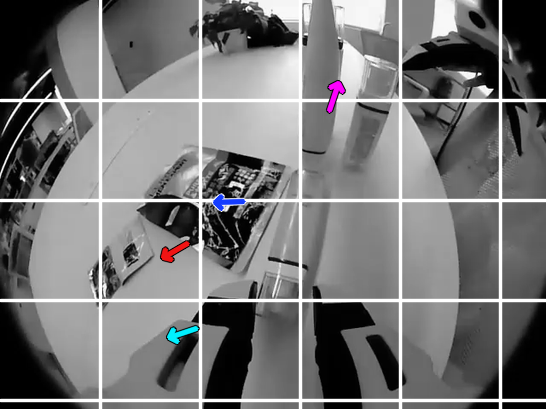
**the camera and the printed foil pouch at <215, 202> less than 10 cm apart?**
No.

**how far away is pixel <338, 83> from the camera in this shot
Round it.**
About 10 cm.

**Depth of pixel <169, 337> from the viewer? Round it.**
About 5 cm.

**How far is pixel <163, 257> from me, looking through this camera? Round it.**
About 15 cm.

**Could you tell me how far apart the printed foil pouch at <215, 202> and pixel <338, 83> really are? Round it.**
About 15 cm.

